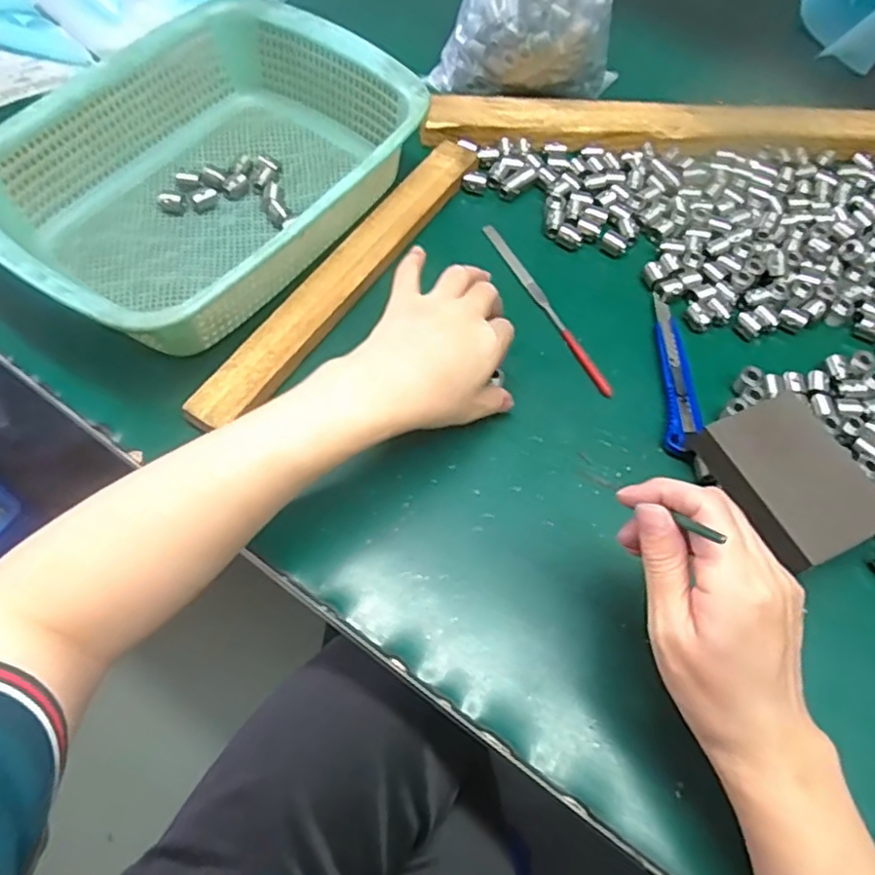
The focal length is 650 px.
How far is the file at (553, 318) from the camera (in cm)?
48.3
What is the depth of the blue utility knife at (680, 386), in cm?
45.1
